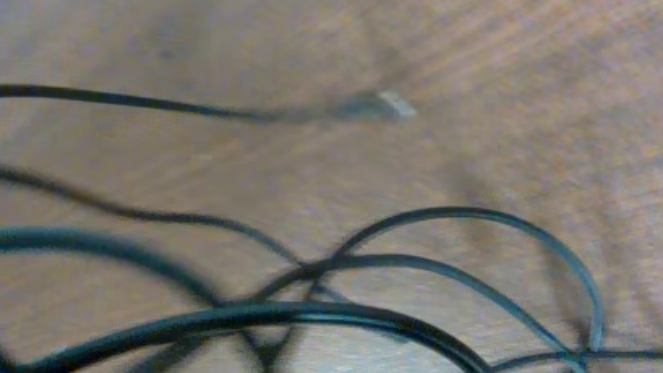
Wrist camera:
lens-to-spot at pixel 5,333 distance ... 40.0 cm
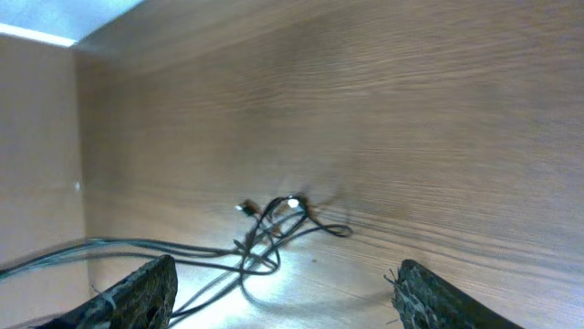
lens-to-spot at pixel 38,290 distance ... 83.1 cm
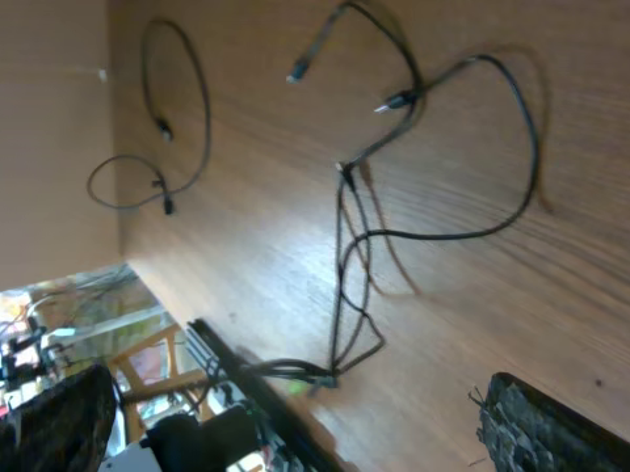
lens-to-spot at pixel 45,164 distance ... 75.7 cm
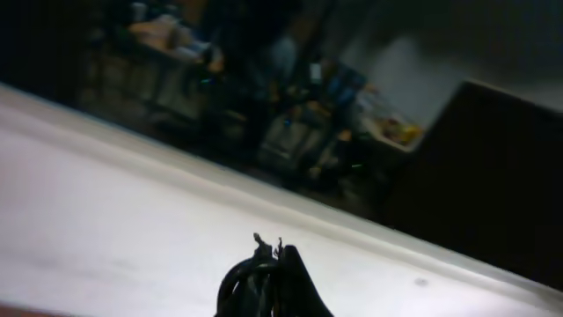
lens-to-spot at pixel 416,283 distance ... 56.2 cm
